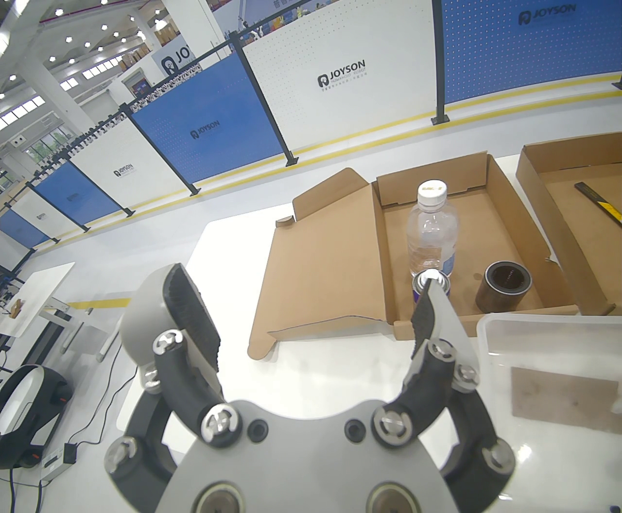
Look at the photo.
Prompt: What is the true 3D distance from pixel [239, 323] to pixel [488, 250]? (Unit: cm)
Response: About 48.1 centimetres.

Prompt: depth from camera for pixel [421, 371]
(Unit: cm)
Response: About 7.6 centimetres.

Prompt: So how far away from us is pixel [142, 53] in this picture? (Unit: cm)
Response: About 272.1 centimetres.

